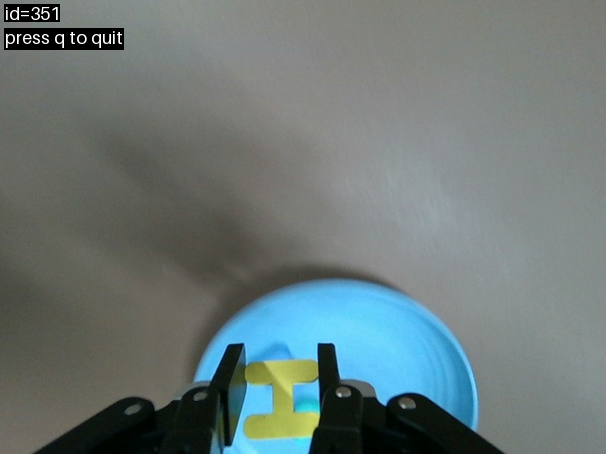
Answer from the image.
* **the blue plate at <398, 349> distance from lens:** 261 mm
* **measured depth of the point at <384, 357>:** 263 mm
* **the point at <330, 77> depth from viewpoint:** 234 mm
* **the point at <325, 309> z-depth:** 254 mm
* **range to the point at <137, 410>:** 106 mm
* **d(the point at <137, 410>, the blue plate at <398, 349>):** 196 mm
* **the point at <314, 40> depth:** 230 mm
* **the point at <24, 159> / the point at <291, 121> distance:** 182 mm
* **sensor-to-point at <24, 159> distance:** 244 mm
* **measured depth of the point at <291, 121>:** 238 mm
